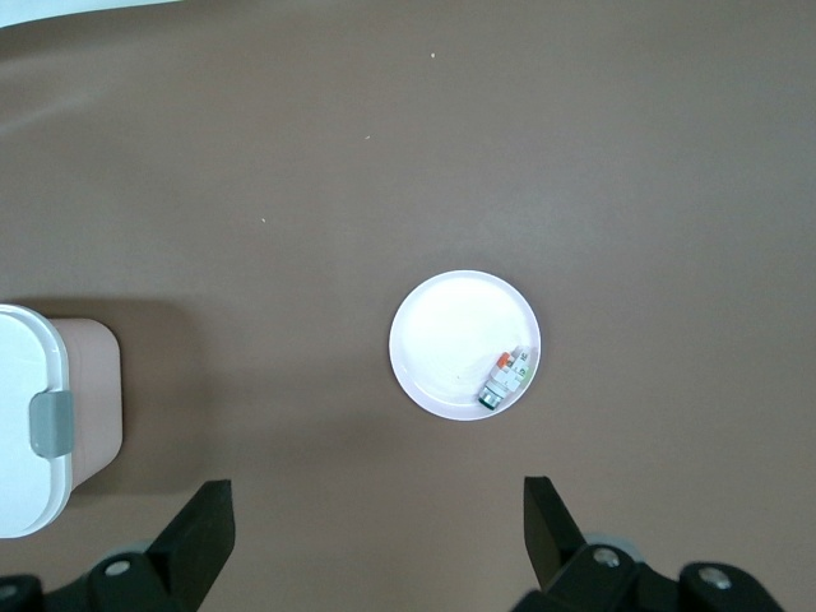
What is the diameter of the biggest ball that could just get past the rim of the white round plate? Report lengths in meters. 0.174 m
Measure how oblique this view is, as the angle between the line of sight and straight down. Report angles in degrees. 4°
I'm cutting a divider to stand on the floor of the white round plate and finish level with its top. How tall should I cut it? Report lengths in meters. 0.014 m
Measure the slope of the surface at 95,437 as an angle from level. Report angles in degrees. 79°
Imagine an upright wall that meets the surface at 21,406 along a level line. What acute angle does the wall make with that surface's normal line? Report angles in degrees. 1°
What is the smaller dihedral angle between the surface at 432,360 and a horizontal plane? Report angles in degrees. 2°
